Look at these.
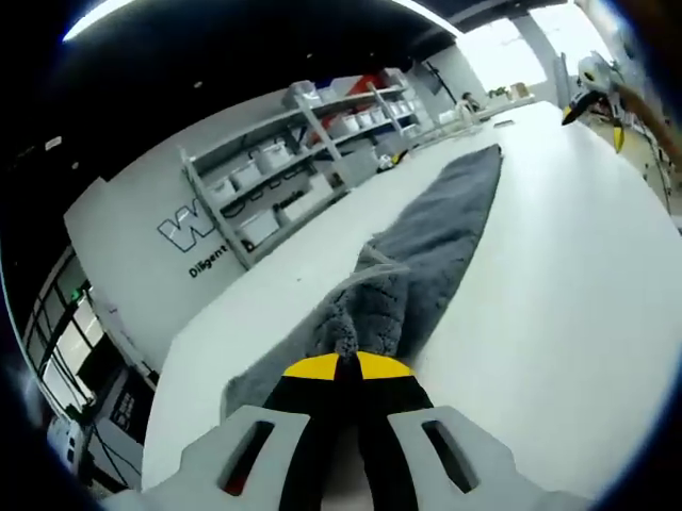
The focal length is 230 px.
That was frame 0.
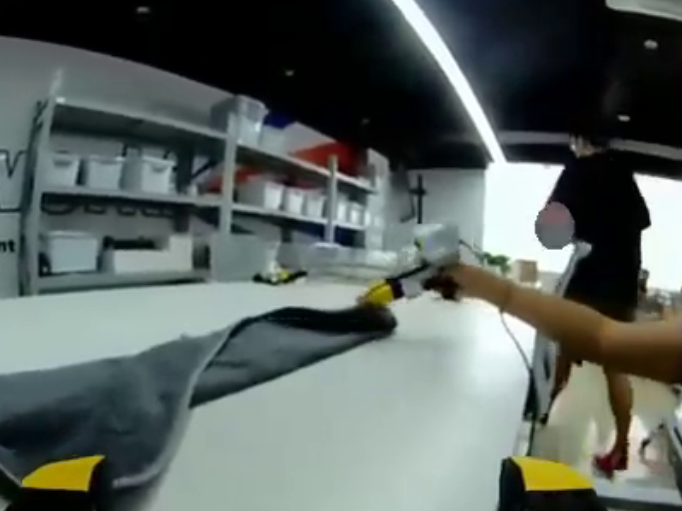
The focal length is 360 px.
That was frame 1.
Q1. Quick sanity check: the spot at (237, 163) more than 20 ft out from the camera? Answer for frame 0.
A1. Nope.

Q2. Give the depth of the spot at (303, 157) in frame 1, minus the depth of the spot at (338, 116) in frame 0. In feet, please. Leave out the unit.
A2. 4.7

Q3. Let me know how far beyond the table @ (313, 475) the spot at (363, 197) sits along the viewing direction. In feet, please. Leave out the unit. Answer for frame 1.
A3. 17.1

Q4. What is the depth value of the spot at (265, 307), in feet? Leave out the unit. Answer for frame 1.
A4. 2.9

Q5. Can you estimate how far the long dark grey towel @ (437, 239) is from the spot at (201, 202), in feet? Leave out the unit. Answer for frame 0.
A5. 8.7

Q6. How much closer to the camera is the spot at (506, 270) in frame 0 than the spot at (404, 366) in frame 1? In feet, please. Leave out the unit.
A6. 1.0

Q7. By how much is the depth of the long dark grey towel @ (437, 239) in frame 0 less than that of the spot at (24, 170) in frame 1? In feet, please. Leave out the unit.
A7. 5.2

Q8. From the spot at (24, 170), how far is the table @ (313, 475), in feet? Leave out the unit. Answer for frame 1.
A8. 9.4

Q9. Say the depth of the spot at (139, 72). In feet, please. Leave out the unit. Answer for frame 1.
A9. 8.6

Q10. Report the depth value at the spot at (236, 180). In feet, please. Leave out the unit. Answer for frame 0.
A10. 6.7

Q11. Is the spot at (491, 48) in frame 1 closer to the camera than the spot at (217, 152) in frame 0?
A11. Nope.

